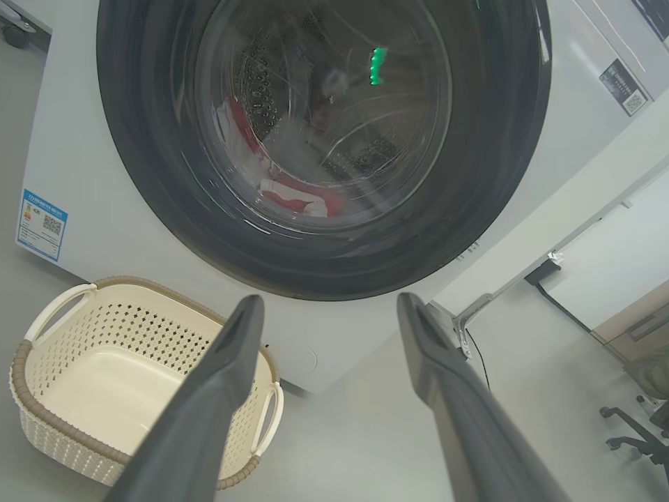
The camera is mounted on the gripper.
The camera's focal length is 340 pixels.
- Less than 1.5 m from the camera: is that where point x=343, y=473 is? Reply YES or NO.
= YES
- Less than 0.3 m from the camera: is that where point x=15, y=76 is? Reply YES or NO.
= NO
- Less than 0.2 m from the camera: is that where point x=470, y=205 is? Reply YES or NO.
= NO
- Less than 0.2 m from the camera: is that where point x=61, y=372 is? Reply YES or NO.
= NO
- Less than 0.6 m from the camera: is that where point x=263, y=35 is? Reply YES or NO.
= YES
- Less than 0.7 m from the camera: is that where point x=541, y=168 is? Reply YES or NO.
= YES
